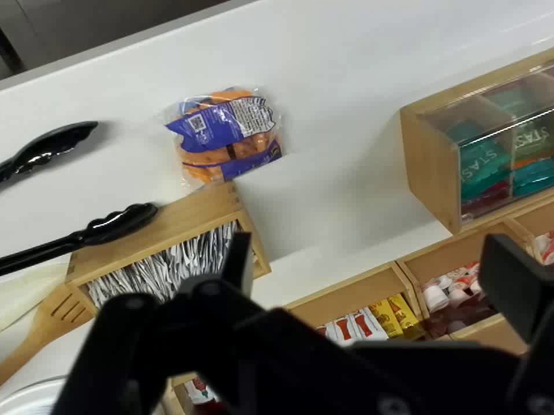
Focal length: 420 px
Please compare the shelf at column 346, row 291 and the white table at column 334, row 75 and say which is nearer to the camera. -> The white table
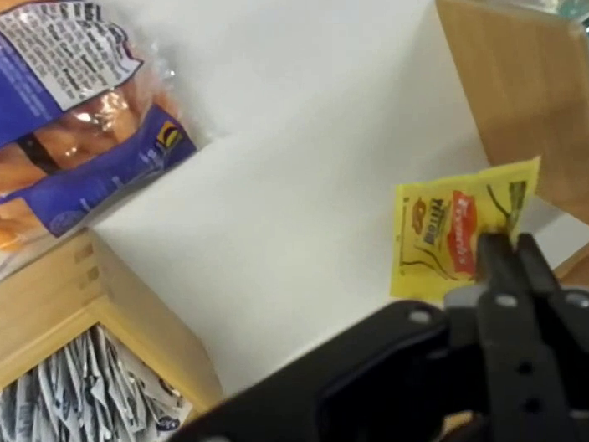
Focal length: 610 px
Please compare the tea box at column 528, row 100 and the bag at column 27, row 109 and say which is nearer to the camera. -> The bag
